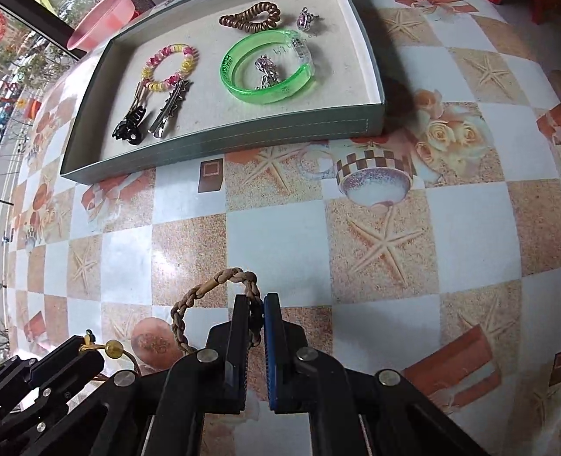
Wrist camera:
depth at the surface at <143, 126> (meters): 0.217
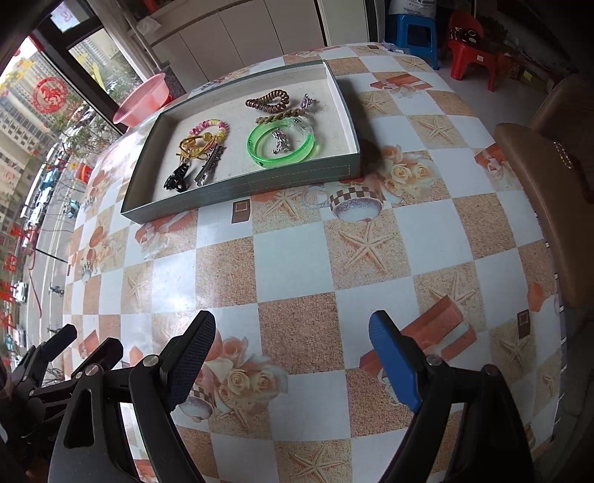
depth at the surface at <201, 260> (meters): 0.220
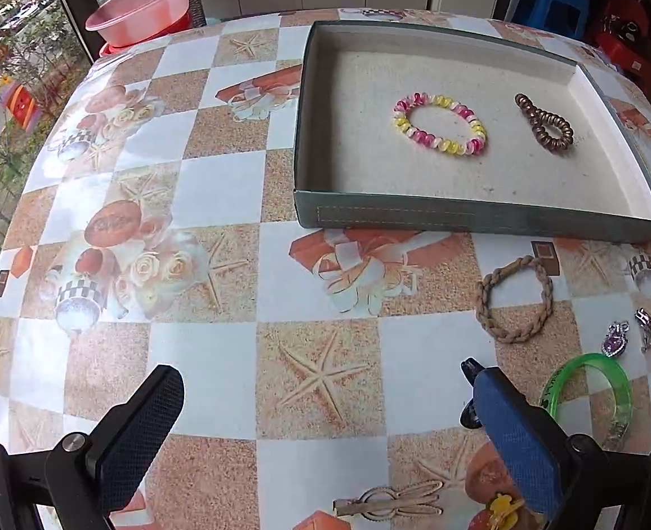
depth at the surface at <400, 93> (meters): 0.261
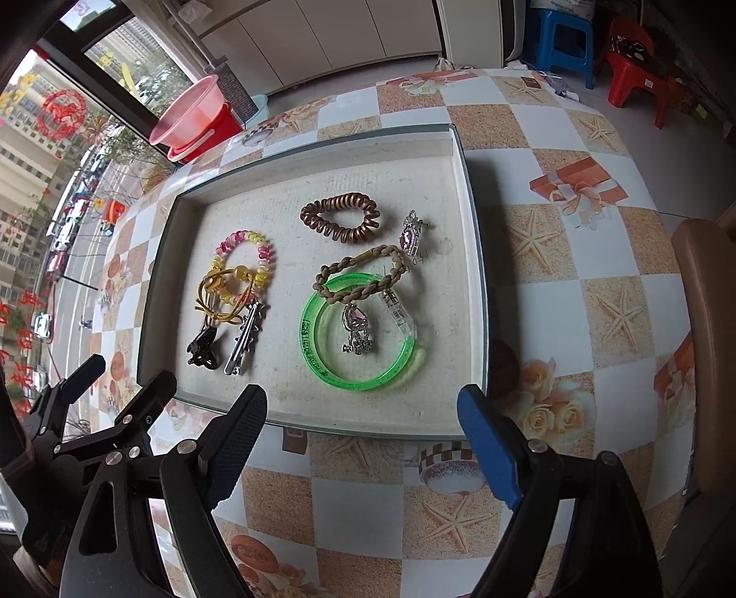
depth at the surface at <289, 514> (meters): 0.173
